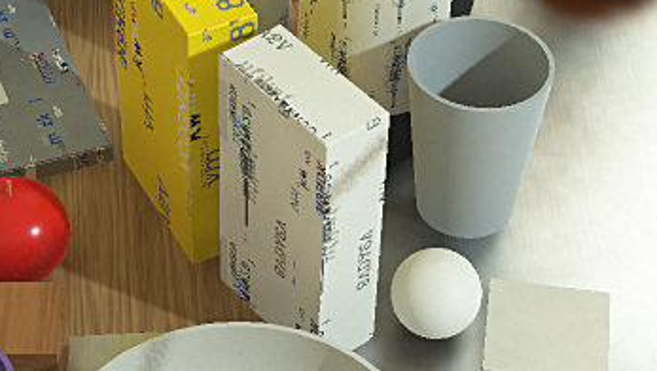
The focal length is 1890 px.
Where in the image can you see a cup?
(468, 141)

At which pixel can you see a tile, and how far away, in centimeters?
(548, 334), 103.6 centimeters

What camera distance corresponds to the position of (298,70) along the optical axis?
0.939 metres

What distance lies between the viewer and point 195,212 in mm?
1041

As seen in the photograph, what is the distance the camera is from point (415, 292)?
39.61 inches

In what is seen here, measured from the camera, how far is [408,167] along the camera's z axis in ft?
3.717

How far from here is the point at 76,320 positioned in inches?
40.80

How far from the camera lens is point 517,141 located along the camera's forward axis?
103.5 centimetres
